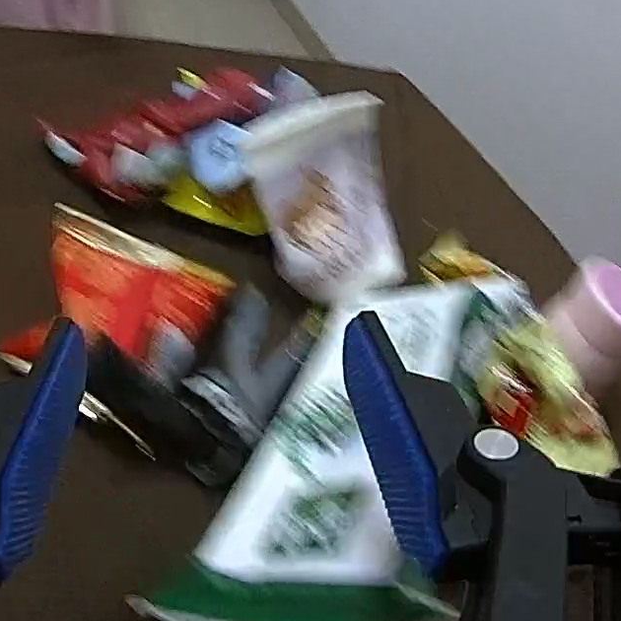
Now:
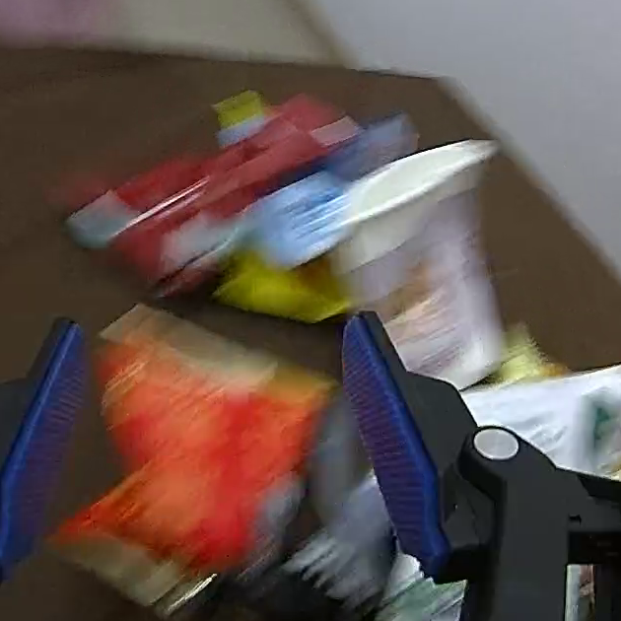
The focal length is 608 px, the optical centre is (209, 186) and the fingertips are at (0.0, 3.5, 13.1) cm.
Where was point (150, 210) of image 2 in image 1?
[107, 144]
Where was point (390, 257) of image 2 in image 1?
[287, 176]
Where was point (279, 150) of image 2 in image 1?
[211, 102]
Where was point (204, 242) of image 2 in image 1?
[146, 170]
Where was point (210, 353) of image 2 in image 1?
[139, 245]
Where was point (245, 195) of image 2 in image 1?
[181, 134]
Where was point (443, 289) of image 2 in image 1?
[337, 204]
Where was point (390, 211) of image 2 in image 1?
[283, 139]
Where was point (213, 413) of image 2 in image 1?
[130, 280]
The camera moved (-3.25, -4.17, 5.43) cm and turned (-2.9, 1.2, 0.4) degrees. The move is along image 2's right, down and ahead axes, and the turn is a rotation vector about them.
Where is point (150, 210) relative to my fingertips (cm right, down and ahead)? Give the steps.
Same point in image 1: (107, 144)
Lens distortion: small
Without the rotation = (107, 144) rotated by (2.9, -1.2, -0.4) degrees = (93, 113)
Shift in y = 113 - 210 = -97 px
Pixels from centre = 113 - 186 = -73 px
Depth = (focal length × move down - pixels from centre × move ahead) / shift = (608 × (-4.17) - (-73) × 5.43) / (-97) = (-2535.36 - (-396.39)) / (-97) = -2138.97 / (-97) = 22.1 cm
Right of the camera = (x - centre x) × depth / focal length = (150 - 209) × 22.1 / 608 = -2.1 cm
Down from the camera = (y - centre y) × depth / focal length = (210 - 186) × 22.1 / 608 = 0.9 cm
Offset = (right, down, depth) - fingertips = (-2.1, 0.9, 22.1) - (0.0, 3.5, 13.1) = (-2.1, -2.6, 9.0) cm
Would closing now pinch that exact spot? no
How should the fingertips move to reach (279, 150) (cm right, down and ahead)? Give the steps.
Same point in image 1: (211, 102)
Lens distortion: small
Without the rotation = (211, 102) rotated by (2.9, -1.2, -0.4) degrees = (198, 70)
Shift in x = 198 - 279 = -81 px
Pixels from centre = 198 - 209 = -11 px
Depth = (focal length × move right - pixels from centre × move ahead) / shift = (608 × (-3.25) - (-11) × 5.43) / (-81) = (-1976 - (-59.73)) / (-81) = -1916.27 / (-81) = 23.7 cm
Right of the camera = (x - centre x) × depth / focal length = (279 - 209) × 23.7 / 608 = 2.7 cm
Down from the camera = (y - centre y) × depth / focal length = (150 - 186) × 23.7 / 608 = -1.4 cm
Offset = (right, down, depth) - fingertips = (2.7, -1.4, 23.7) - (0.0, 3.5, 13.1) = (2.7, -4.9, 10.6) cm
Would closing now pinch that exact spot? no
